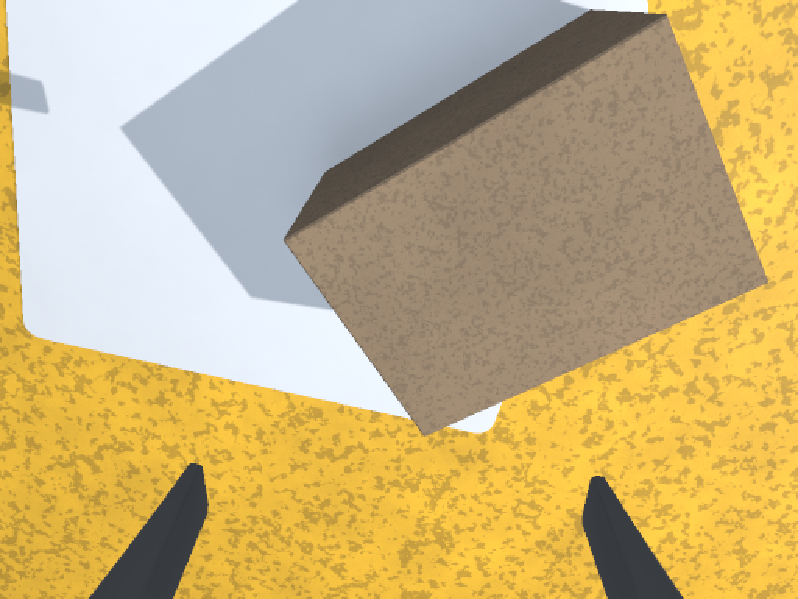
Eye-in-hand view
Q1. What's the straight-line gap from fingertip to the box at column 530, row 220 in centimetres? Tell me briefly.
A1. Approximately 12.1 cm.

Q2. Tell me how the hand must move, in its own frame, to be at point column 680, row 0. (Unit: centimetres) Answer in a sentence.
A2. Travel 12.1 cm right, 8.5 cm up and 21.0 cm forward.

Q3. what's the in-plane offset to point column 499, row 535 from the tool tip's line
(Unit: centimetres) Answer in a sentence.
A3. Move 6.6 cm right and 24.3 cm down to align with point column 499, row 535.

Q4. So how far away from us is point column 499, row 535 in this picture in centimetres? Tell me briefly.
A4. Approximately 41.5 cm.

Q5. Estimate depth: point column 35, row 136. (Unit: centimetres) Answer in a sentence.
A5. It's about 30.7 cm away.

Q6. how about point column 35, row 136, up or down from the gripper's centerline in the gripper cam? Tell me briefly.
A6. Direction: up.

